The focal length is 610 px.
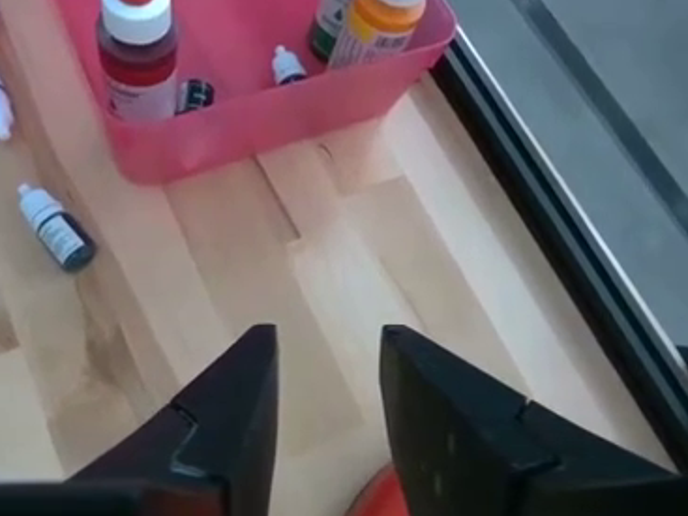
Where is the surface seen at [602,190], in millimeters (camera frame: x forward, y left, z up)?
(1602, -645, 170)

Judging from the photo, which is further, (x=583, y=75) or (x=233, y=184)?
(x=583, y=75)

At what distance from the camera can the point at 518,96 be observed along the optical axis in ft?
5.452

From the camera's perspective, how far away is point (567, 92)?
171.1 centimetres

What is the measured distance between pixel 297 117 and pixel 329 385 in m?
0.136

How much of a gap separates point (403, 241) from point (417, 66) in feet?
0.302

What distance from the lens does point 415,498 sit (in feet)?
0.310

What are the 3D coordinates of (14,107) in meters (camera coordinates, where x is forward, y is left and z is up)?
(0.308, 0.176, 0.080)

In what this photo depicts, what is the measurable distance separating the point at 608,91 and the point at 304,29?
1.598 metres

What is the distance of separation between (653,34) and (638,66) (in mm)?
157

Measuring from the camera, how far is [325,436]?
0.287 metres

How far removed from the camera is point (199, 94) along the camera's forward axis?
319mm

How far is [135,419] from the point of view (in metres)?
0.265

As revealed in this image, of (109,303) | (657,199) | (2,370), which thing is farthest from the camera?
(657,199)

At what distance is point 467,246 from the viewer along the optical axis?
35.0cm

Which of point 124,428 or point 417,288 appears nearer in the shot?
point 124,428

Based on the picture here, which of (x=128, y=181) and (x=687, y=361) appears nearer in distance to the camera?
(x=128, y=181)

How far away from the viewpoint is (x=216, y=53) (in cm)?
35.5

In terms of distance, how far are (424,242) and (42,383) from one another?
20.7 cm

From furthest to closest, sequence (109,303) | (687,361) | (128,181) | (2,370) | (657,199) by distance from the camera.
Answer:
1. (657,199)
2. (687,361)
3. (128,181)
4. (109,303)
5. (2,370)

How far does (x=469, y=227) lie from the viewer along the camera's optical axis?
0.355 m

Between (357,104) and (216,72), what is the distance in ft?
0.283

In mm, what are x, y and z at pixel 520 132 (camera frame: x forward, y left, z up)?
(376, -104, 75)
